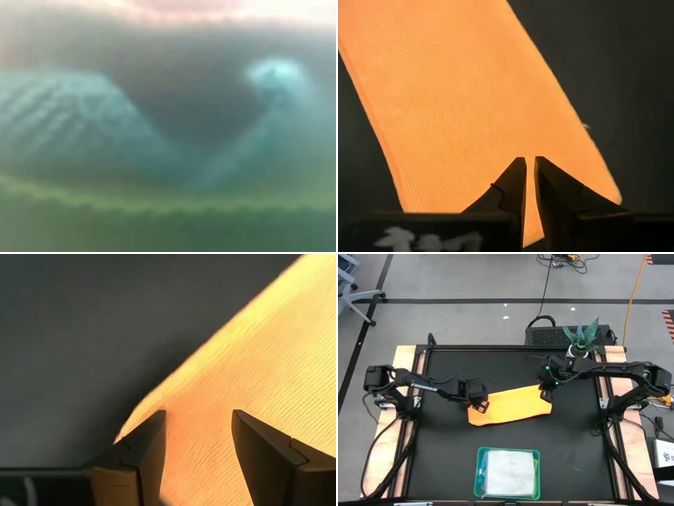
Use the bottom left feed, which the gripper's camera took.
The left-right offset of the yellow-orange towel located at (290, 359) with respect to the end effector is 5.1 cm right.
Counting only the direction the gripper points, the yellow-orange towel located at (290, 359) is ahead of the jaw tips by 2.6 cm.
